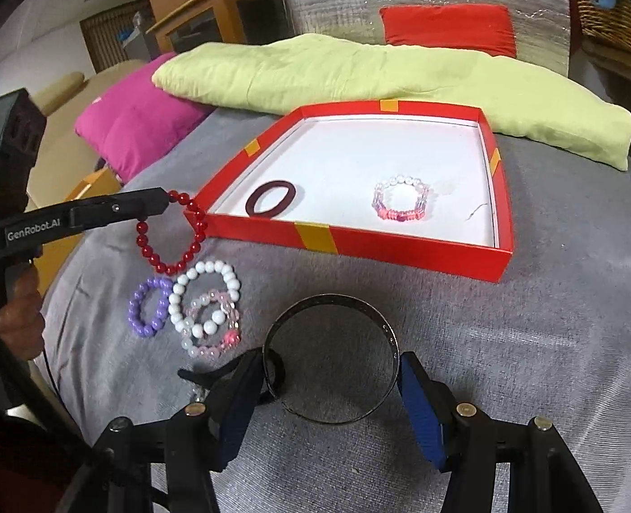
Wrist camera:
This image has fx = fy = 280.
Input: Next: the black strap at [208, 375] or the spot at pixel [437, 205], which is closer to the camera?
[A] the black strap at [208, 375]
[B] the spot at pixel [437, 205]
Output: [A] the black strap at [208, 375]
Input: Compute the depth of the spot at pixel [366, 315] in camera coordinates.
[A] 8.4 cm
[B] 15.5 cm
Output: [B] 15.5 cm
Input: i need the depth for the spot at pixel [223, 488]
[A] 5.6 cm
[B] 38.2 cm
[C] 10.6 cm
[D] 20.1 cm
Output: [C] 10.6 cm
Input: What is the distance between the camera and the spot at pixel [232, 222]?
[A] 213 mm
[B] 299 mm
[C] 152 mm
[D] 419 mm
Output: [A] 213 mm
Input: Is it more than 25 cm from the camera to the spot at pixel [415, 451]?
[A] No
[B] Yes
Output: [A] No
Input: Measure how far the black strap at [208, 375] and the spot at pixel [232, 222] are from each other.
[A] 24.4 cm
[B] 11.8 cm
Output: [B] 11.8 cm
